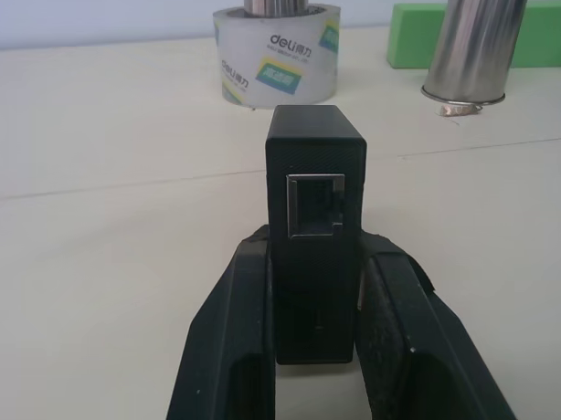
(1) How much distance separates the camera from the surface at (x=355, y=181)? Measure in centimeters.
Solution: Roughly 7.8 centimeters from the viewpoint.
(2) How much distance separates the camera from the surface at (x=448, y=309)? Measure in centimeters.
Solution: Roughly 6.5 centimeters from the viewpoint.
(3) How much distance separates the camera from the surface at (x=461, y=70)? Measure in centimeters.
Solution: Roughly 25.4 centimeters from the viewpoint.
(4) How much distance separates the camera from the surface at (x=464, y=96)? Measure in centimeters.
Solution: Roughly 26.2 centimeters from the viewpoint.
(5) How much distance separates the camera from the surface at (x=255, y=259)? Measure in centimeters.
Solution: Roughly 7.7 centimeters from the viewpoint.
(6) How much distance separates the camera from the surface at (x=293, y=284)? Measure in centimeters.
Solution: Roughly 8.3 centimeters from the viewpoint.
